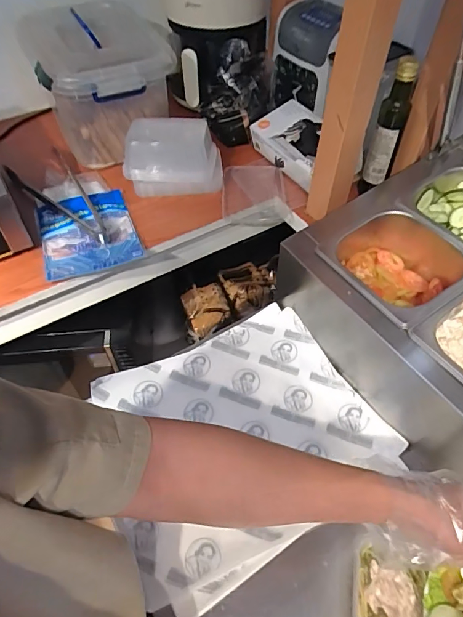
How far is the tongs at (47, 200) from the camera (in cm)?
77.7
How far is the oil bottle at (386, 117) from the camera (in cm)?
71.3
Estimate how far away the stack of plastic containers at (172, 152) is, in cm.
79.3
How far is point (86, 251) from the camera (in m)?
0.722
